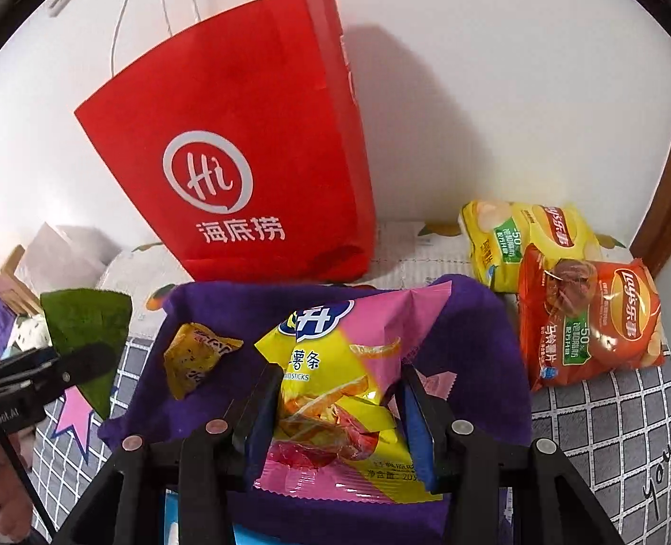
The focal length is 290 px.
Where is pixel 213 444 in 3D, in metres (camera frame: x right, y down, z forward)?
(-0.032, 0.044, 0.061)

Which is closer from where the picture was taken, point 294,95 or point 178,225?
point 294,95

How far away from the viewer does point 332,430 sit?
0.09 m

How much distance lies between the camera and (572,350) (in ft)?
0.56

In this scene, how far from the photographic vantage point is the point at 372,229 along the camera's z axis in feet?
1.06

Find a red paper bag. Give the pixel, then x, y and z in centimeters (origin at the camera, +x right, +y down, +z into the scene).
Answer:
[249,163], at (-6.3, -8.1, 19.8)

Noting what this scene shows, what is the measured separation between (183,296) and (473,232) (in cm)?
32.0

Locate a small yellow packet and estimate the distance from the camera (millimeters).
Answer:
(196,358), 235 millimeters

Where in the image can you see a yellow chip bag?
[524, 239]

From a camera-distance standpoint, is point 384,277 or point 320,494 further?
point 384,277

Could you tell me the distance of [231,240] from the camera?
273mm

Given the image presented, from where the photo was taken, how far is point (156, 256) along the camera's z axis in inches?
16.68

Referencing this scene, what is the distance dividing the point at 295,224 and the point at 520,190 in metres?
0.28

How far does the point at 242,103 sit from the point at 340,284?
20.1cm

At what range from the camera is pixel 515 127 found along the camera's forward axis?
0.25 metres

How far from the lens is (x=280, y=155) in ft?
0.63

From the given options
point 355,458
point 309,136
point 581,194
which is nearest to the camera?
point 355,458

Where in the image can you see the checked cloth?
(619,424)

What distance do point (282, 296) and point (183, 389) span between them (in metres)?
0.14

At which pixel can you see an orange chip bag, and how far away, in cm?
(590, 319), 16.8 cm

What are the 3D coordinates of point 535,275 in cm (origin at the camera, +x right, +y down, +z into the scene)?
(16.8, -0.1, 20.4)

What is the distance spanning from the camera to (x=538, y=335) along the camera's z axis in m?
0.18
